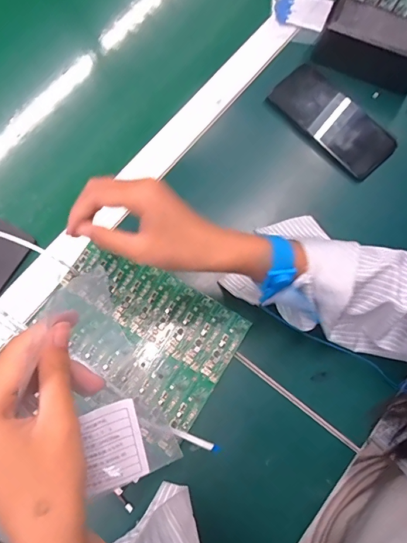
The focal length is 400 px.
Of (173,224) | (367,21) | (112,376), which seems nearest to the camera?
(173,224)

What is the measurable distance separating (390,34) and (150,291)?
0.391 meters

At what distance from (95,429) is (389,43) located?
513 mm

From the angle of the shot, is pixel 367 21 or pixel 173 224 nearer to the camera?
pixel 173 224

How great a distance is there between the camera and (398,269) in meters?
0.370

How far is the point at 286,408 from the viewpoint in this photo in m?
0.407

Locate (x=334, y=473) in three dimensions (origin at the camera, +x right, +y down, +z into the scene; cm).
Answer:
(13.0, 20.2, 38.8)

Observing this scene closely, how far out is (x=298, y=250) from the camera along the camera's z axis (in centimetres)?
36.1

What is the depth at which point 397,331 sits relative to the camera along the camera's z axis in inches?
14.89

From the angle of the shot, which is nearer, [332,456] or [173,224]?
[173,224]

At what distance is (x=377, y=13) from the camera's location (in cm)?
50.6

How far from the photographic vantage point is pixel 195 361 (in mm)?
403

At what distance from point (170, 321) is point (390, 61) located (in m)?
0.394

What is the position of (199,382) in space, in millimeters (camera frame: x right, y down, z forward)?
(-4, 115, 396)

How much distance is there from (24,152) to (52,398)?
363 millimetres

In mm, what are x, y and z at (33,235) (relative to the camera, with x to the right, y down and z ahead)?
(-192, -39, 437)

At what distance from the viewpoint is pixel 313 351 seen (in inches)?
16.59

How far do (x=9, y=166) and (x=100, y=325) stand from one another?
21.8cm

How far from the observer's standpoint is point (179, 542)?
0.275 m

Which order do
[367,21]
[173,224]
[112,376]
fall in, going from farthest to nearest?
[367,21] > [112,376] > [173,224]

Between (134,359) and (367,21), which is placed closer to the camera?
(134,359)

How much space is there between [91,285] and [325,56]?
39.9 cm

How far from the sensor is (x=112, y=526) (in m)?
0.334
